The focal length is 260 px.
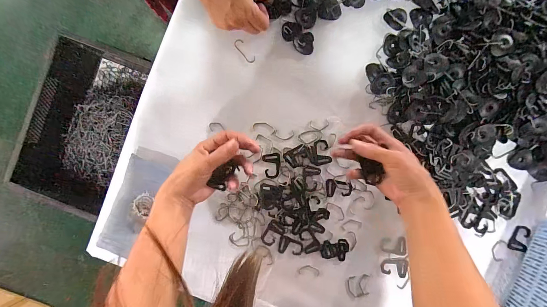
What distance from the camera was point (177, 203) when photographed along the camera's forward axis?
0.321 meters

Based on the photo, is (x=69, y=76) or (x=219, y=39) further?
(x=69, y=76)

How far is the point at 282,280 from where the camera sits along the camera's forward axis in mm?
438

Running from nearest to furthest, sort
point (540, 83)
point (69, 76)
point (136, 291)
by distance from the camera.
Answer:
point (136, 291) < point (540, 83) < point (69, 76)

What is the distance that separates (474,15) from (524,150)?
0.231m

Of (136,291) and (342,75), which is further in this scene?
(342,75)

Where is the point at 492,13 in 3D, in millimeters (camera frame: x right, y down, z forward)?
(337, -216, 397)

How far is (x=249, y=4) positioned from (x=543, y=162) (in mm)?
521

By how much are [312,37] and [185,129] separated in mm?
261

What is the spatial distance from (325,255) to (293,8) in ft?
1.363

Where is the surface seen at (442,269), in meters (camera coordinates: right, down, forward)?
(0.183, 0.125, 0.278)

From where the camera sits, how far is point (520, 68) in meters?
0.379

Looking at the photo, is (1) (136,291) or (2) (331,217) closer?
(1) (136,291)

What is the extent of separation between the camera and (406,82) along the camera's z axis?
1.318 ft

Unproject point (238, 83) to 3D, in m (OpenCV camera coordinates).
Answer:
(-0.059, -0.121, 0.440)

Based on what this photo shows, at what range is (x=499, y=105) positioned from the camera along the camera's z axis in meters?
0.395

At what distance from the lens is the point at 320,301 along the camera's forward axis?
0.437m

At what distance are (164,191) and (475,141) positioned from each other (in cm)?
47.1

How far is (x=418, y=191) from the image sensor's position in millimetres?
315

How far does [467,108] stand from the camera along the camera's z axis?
15.80 inches

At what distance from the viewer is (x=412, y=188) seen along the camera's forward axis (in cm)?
31.9

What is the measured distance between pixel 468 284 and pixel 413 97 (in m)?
0.274

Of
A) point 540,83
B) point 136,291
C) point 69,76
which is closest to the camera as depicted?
point 136,291
